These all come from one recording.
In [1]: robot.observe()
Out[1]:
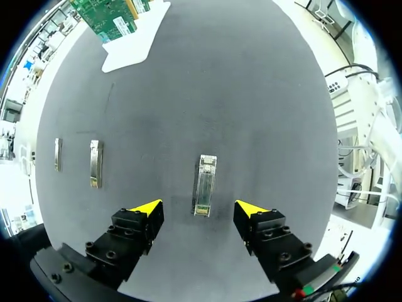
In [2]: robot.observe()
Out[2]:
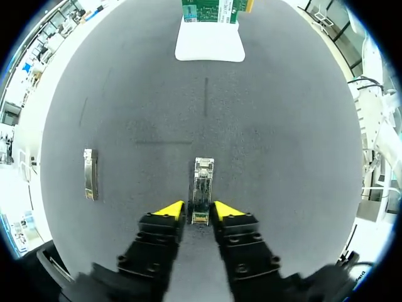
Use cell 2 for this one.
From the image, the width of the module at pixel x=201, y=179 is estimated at 0.6 inches.
